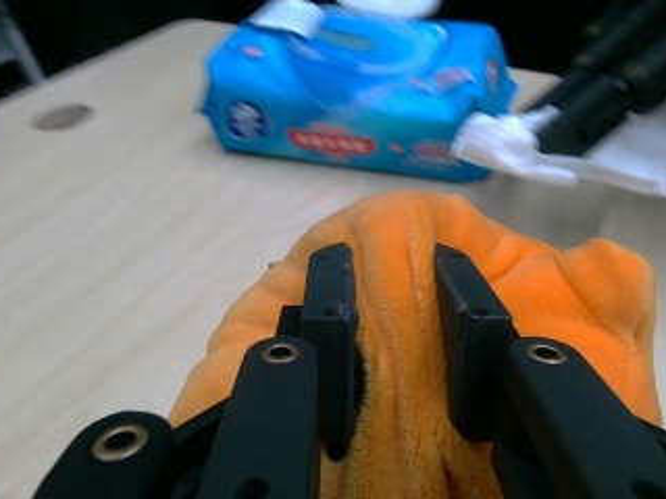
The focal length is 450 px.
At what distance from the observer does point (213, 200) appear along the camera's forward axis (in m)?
0.306

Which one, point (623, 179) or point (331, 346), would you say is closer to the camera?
point (331, 346)

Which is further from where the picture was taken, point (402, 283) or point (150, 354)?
point (150, 354)

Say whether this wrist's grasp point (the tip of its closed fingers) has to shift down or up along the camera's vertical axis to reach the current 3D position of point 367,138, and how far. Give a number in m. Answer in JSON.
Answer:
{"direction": "up", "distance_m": 0.079}

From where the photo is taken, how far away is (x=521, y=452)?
2.67 inches

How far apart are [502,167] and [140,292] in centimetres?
19.7

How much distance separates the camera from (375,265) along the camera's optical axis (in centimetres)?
10.1

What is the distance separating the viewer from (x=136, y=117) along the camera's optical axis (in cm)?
40.0

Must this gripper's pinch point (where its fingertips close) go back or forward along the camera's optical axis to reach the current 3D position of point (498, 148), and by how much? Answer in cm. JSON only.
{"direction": "forward", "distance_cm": 7.7}

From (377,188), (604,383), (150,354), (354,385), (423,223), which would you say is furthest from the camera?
(377,188)

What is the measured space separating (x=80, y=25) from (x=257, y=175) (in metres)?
1.837

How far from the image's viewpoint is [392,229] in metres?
0.110

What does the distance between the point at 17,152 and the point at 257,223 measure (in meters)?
0.231

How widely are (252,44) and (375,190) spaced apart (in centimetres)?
13.1

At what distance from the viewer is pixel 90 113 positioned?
41.3 cm

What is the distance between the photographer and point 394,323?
91 millimetres

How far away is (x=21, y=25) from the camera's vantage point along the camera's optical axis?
5.445ft

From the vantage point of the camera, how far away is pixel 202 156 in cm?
34.5

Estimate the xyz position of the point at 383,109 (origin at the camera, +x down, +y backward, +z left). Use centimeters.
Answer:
(-8.7, -27.8, -3.2)

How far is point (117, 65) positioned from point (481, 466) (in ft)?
1.770

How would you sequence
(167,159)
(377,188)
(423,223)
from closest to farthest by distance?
1. (423,223)
2. (377,188)
3. (167,159)

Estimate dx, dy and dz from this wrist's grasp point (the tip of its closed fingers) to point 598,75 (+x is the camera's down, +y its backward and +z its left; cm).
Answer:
(-8.5, -8.5, -10.6)

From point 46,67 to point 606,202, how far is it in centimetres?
208.2

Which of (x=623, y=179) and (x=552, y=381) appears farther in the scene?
(x=623, y=179)

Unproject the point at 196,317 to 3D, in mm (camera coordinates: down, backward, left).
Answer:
(35, -236, 70)

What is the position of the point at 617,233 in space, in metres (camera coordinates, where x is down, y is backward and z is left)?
(-0.009, -0.258, -0.166)

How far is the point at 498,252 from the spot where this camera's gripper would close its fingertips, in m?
0.034
